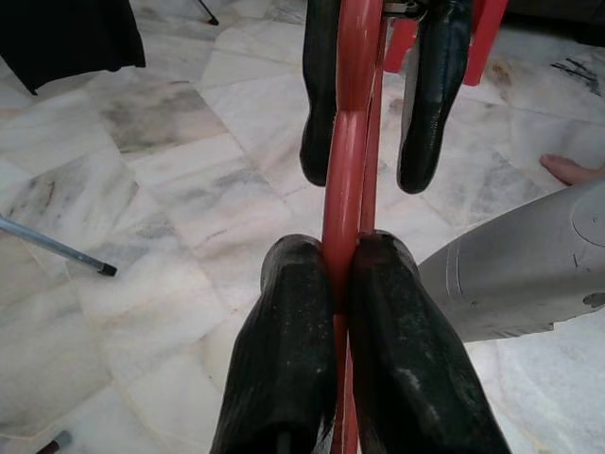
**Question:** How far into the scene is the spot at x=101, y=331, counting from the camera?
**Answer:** 84.9 cm.

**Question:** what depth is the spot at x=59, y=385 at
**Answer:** 79.2 cm.

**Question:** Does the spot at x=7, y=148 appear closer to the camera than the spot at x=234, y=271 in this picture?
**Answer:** No.

